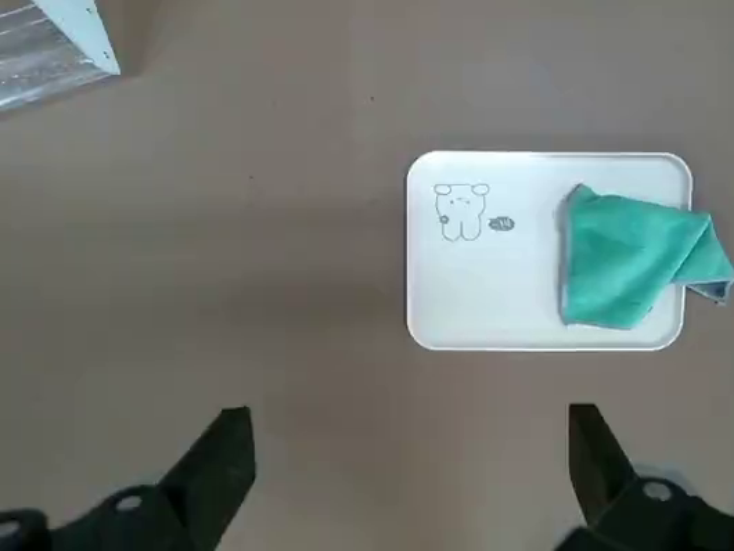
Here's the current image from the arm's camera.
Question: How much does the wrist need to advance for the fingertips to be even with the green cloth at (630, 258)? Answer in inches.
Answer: Close to 15.7 inches.

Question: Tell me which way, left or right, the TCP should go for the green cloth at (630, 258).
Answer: Right for the green cloth at (630, 258).

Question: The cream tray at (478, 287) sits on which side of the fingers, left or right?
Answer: Right, I think.

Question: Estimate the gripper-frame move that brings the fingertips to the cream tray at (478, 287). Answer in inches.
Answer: Move 1.7 inches right, 2.8 inches down and 17.2 inches forward.

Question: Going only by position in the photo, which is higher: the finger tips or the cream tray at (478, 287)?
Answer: In the photo, the cream tray at (478, 287) appears higher than the finger tips.

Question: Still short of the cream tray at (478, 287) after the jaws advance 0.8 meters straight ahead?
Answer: No.

